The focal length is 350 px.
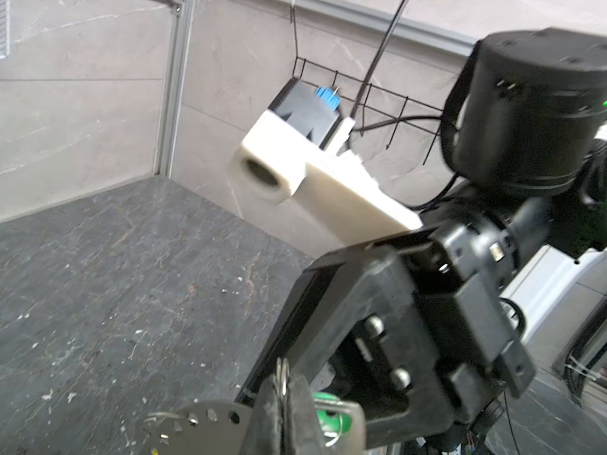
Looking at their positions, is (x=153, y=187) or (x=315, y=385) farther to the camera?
(x=153, y=187)

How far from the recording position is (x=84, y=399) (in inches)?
16.08

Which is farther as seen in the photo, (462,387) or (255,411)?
(462,387)

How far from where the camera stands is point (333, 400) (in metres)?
0.131

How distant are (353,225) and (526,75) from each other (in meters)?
0.093

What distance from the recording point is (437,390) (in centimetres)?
14.6

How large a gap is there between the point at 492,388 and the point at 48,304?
56.1 cm

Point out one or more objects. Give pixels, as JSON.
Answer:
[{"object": "keyring", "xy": [180, 452]}]

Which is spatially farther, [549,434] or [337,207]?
[549,434]

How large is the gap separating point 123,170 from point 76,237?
262 mm

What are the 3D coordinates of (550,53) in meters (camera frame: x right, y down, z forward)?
(0.105, -0.070, 0.150)

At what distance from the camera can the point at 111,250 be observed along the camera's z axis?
2.028 feet

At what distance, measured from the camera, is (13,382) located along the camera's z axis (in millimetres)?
395

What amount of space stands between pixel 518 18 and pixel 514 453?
63.1cm

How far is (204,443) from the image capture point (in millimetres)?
127

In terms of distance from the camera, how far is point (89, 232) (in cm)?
64.0

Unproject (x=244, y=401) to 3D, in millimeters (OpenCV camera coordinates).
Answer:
(-24, 63, 141)

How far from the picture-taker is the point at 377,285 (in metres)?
0.141
